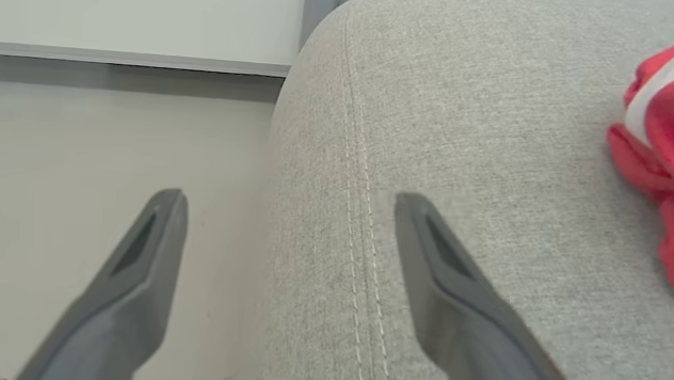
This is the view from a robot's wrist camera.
* **camera range to pixel (359, 153):** 23.9 cm
* **pixel (456, 84)-pixel (165, 76) closer to camera:** Pixel (456, 84)
* **pixel (625, 303) observed depth:** 16.9 cm
* **pixel (201, 2) or pixel (646, 136) farther away:** Pixel (201, 2)
